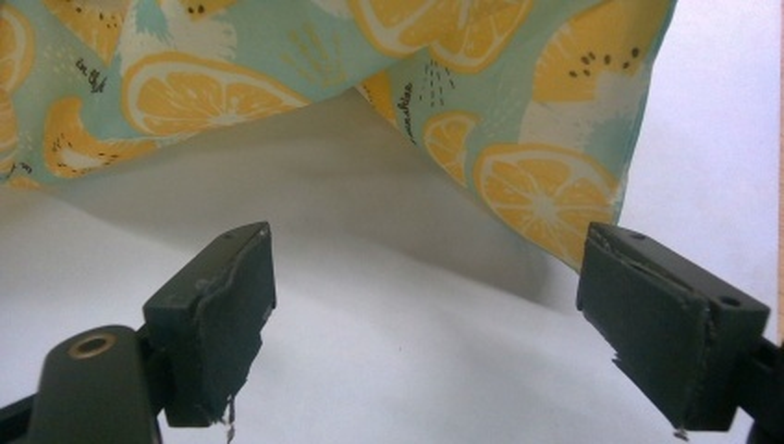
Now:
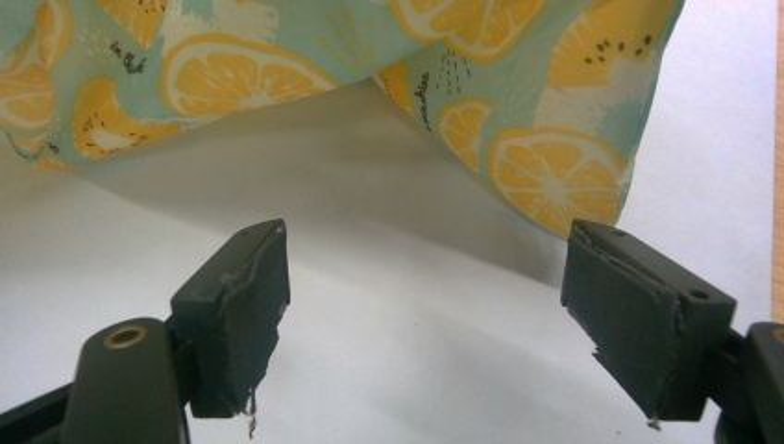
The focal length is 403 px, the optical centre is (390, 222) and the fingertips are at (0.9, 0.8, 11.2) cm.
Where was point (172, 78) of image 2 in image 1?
[133, 98]
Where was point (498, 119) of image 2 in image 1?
[483, 133]
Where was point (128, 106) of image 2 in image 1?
[92, 127]
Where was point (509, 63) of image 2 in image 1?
[493, 75]
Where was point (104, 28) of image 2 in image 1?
[68, 44]
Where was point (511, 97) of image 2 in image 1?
[495, 110]
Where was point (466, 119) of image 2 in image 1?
[450, 133]
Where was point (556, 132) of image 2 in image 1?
[542, 149]
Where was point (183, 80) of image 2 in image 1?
[145, 100]
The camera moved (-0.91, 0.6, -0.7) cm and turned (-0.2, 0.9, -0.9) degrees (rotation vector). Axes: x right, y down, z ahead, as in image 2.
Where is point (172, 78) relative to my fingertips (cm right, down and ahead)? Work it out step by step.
In image 1: (133, 98)
Lens distortion: small
With the camera's turn undone = (133, 98) rotated by (0.2, -0.9, 0.9) degrees = (126, 91)
Shift in x = 126 − 172 = -46 px
Pixels from centre = 126 − 390 = -264 px
Depth = (focal length × move right − pixels from centre × move ahead) ÷ shift = (403 × (-0.91) − (-264) × (-0.7)) ÷ (-46) = (-366.73 − 184.8) ÷ (-46) = -551.53 ÷ (-46) = 12.0 cm
Right of the camera = (x − centre x) × depth ÷ focal length = (172 − 390) × 12.0 ÷ 403 = -6.5 cm
Down from the camera = (y − centre y) × depth ÷ focal length = (78 − 222) × 12.0 ÷ 403 = -4.3 cm
From the fingertips = (right, down, depth) − fingertips = (-6.5, -4.3, 12.0) − (0.9, 0.8, 11.2) = (-7.4, -5.1, 0.8) cm
Would the fingertips close on that exact spot? no
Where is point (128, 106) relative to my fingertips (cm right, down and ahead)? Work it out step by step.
In image 1: (92, 127)
Lens distortion: small
With the camera's turn undone = (92, 127) rotated by (0.2, -0.9, 0.9) degrees = (83, 120)
Shift in x = 83 − 128 = -45 px
Pixels from centre = 83 − 390 = -307 px
Depth = (focal length × move right − pixels from centre × move ahead) ÷ shift = (403 × (-0.91) − (-307) × (-0.7)) ÷ (-45) = (-366.73 − 214.9) ÷ (-45) = -581.63 ÷ (-45) = 12.9 cm
Right of the camera = (x − centre x) × depth ÷ focal length = (128 − 390) × 12.9 ÷ 403 = -8.4 cm
Down from the camera = (y − centre y) × depth ÷ focal length = (106 − 222) × 12.9 ÷ 403 = -3.7 cm
From the fingertips = (right, down, depth) − fingertips = (-8.4, -3.7, 12.9) − (0.9, 0.8, 11.2) = (-9.3, -4.5, 1.7) cm
Would the fingertips close on that exact spot? no
